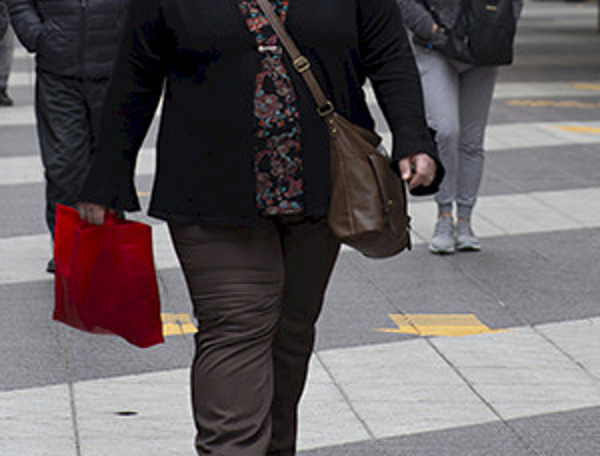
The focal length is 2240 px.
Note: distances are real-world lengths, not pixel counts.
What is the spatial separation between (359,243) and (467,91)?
5.12 meters

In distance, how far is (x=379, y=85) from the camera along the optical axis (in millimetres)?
5835

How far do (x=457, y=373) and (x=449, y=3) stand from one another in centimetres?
291

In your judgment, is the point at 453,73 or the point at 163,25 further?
the point at 453,73

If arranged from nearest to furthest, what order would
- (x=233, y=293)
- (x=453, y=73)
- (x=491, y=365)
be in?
(x=233, y=293)
(x=491, y=365)
(x=453, y=73)

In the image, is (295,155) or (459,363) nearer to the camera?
(295,155)

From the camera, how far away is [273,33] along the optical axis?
18.4 ft

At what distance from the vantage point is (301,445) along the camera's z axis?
22.1 ft

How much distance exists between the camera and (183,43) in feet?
18.4

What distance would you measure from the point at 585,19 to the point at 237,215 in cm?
2677

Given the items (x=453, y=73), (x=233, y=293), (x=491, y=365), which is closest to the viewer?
(x=233, y=293)

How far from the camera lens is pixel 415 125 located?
5776mm

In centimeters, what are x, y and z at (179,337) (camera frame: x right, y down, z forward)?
(-46, 41, 846)

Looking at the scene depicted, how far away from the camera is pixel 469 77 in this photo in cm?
1065

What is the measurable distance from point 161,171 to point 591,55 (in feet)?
62.8

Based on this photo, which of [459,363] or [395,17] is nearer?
[395,17]

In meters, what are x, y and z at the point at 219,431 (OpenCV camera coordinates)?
(-0.20, 0.50, 5.56)

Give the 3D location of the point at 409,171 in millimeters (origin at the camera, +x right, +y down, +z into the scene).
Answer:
(276, -145, 5714)

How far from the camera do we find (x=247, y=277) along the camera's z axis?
18.5 feet

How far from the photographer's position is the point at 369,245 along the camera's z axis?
5656 mm

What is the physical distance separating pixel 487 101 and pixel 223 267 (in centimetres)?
522

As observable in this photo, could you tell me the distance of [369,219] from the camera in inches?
220

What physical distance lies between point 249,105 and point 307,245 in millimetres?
413
